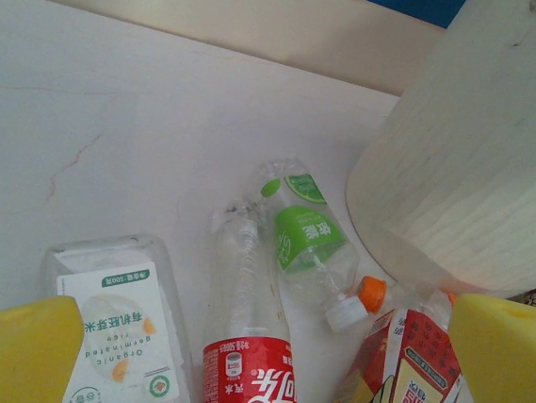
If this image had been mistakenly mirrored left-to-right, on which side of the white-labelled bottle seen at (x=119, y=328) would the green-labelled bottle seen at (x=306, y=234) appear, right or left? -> left
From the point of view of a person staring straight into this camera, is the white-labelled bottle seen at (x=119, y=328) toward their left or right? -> right
